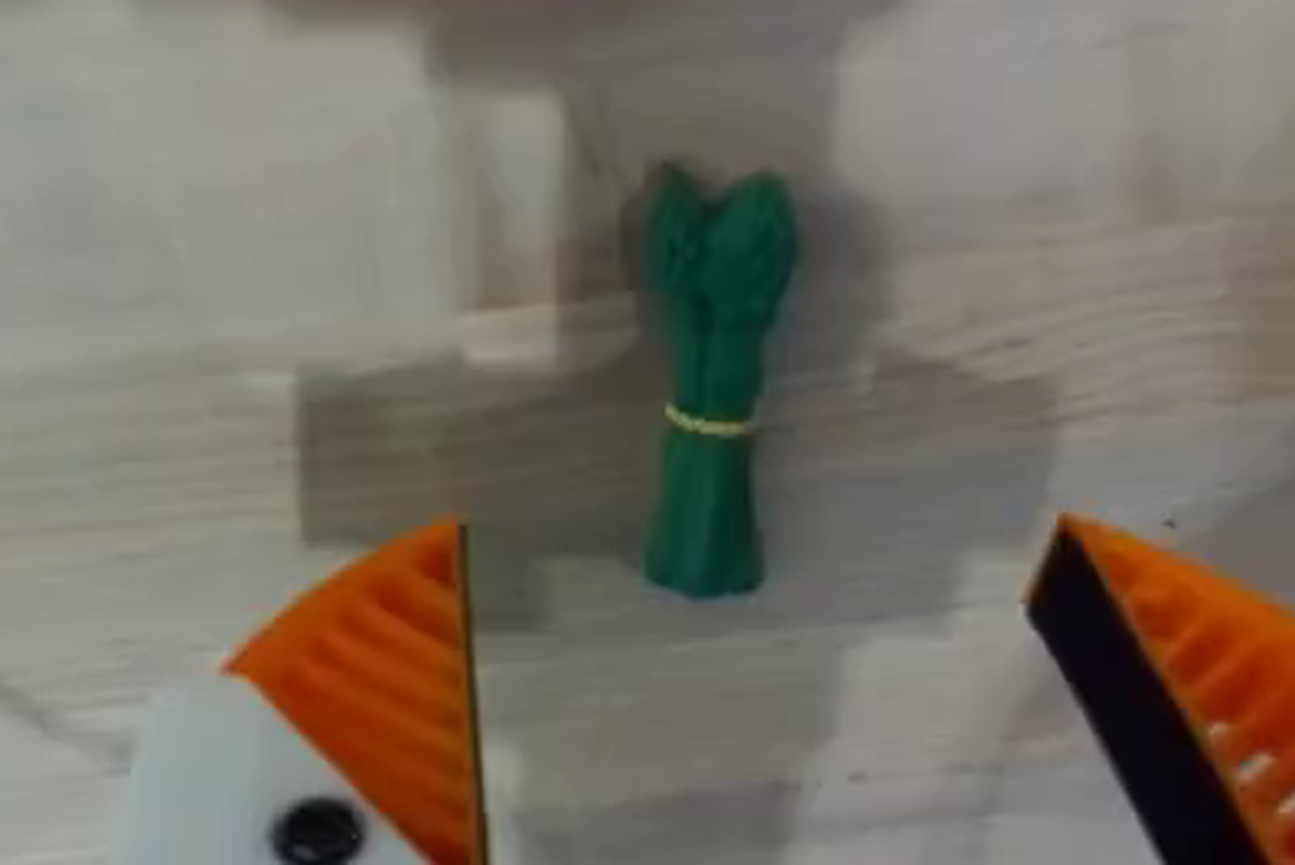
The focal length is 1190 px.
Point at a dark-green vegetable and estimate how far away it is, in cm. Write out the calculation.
Location: (709, 383)
Endpoints: (720, 187), (720, 595)
Size in the image = 595 - 187 = 408 px
Actual size ≈ 9.5 cm
Depth = focal length · actual size / size in the image = 1190 · 9.5 / 408 = 27.7 cm
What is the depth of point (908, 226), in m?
0.285
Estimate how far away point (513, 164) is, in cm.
28.2
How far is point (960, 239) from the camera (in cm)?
28.6
